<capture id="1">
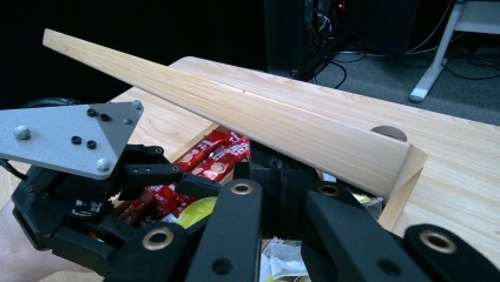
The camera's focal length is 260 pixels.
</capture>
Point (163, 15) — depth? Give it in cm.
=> 100.6
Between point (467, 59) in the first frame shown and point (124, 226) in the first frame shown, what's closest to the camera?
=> point (124, 226) in the first frame shown
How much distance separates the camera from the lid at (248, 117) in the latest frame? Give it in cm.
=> 8.2
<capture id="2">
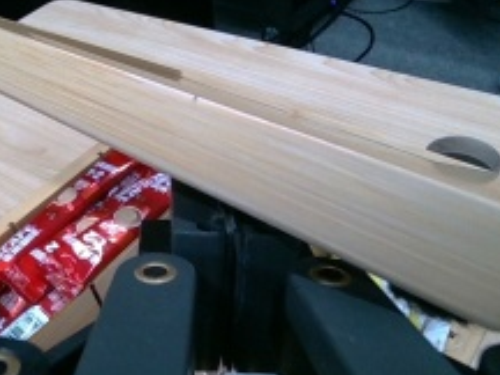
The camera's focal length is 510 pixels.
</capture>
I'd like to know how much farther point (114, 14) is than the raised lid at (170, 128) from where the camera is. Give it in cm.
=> 52.2
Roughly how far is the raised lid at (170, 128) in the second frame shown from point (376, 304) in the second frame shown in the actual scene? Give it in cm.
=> 4.0
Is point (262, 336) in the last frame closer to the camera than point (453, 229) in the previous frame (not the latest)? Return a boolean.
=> true
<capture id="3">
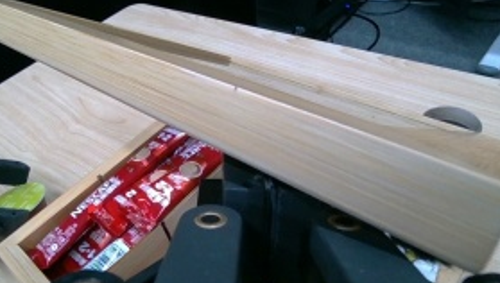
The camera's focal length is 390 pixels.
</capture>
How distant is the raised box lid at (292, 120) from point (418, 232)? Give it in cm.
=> 2.7
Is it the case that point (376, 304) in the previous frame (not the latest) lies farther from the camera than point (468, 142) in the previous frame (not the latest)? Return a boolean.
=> false
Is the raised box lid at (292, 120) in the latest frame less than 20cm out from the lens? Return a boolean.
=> true
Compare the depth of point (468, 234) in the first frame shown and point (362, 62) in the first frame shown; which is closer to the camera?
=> point (468, 234) in the first frame shown
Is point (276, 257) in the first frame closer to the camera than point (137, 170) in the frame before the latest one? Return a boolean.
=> true
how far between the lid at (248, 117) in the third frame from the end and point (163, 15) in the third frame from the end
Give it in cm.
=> 110.1
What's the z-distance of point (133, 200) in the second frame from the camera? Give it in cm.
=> 27.1
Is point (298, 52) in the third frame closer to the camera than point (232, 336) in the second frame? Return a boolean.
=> false
